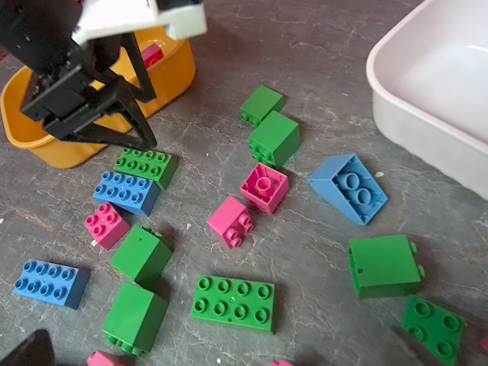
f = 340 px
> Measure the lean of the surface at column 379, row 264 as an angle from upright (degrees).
89
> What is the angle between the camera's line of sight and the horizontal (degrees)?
57
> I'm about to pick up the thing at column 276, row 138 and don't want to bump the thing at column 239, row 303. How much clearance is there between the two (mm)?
106
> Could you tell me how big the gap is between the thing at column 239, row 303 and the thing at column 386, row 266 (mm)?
56
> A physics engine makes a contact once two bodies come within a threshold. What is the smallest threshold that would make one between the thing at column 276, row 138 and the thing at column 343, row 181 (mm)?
37
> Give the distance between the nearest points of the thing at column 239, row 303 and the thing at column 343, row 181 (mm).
83
